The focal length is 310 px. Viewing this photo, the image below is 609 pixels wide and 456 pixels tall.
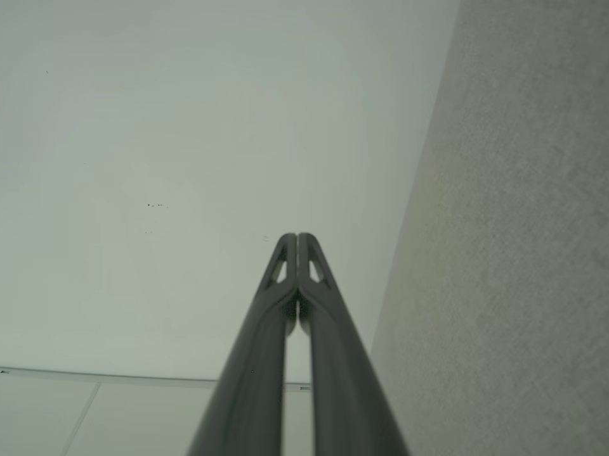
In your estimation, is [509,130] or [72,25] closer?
[509,130]

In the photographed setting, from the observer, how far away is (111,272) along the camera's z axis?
81.4 centimetres

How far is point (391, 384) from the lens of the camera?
17.84 inches

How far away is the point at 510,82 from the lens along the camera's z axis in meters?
0.205

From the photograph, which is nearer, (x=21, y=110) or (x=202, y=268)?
(x=21, y=110)

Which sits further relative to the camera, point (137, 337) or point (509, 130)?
point (137, 337)

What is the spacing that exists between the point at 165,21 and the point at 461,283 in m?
0.577

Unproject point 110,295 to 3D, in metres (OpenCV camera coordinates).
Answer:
(-0.561, 0.195, 0.866)

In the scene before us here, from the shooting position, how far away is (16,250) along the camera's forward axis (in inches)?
30.49

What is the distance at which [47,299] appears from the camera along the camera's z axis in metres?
0.879

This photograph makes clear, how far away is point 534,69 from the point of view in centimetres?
18.4

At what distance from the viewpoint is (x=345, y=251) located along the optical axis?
2.515 ft

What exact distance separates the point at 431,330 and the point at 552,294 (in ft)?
0.550

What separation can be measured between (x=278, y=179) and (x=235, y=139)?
0.391 feet

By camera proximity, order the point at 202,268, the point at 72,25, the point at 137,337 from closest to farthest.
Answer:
the point at 72,25
the point at 202,268
the point at 137,337

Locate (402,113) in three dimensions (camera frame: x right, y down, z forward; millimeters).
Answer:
(180, -213, 571)

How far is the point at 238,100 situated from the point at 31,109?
0.419 metres

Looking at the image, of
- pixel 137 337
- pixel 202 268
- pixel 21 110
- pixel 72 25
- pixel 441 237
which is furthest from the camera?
pixel 137 337

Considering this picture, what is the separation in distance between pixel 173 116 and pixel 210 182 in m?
0.151

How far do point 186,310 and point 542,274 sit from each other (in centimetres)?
88.4

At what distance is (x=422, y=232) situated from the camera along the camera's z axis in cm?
35.5

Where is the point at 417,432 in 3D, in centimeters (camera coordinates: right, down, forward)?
(13.0, 23.6, 35.4)

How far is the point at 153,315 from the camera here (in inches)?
34.81
